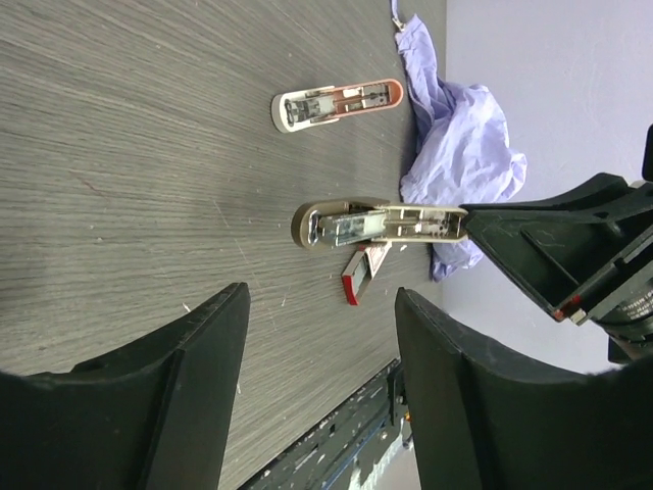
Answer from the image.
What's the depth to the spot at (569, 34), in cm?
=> 74.4 cm.
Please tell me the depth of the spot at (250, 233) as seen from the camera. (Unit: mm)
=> 265 mm.
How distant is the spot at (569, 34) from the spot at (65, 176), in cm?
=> 89.2 cm.
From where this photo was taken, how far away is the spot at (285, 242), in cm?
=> 30.2 cm.
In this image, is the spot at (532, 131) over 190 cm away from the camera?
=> No.
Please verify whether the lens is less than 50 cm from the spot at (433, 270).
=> No.
